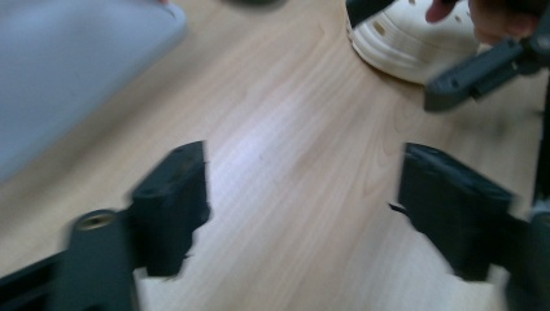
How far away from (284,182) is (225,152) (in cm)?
5.0

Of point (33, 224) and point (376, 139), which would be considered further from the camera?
point (376, 139)

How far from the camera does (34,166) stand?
0.18 metres

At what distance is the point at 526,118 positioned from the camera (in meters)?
0.30

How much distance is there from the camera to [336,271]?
0.19 m

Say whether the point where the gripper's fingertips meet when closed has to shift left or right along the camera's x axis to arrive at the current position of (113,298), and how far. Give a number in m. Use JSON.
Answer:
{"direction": "left", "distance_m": 0.037}

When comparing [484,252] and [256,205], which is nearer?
[484,252]

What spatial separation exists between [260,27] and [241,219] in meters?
0.20

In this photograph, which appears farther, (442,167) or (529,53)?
(529,53)

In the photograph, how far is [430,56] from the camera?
25.7 centimetres

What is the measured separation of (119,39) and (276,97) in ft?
0.46

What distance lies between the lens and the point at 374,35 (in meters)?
0.27

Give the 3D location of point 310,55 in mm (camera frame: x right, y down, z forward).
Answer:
(36, -101, 282)

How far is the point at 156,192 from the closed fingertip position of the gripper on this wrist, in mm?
59

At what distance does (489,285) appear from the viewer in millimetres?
202

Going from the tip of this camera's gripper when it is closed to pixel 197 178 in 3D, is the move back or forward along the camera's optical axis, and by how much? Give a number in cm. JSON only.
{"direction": "back", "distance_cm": 2.9}

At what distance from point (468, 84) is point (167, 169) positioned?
0.422ft

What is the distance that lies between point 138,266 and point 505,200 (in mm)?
89

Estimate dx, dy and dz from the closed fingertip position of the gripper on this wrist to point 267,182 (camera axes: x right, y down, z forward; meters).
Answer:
(-0.015, 0.018, 0.096)

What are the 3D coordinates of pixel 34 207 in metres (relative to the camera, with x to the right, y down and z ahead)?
(-0.147, 0.032, 0.171)

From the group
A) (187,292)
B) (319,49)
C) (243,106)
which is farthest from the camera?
(319,49)

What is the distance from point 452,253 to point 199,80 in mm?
219

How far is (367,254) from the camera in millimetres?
196

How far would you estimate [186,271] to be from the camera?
170 millimetres

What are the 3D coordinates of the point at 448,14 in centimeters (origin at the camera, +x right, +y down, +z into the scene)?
(14.0, -11.4, 22.6)

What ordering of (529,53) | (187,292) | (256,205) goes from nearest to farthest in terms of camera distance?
(529,53), (187,292), (256,205)

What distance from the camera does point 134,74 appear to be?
0.23 metres
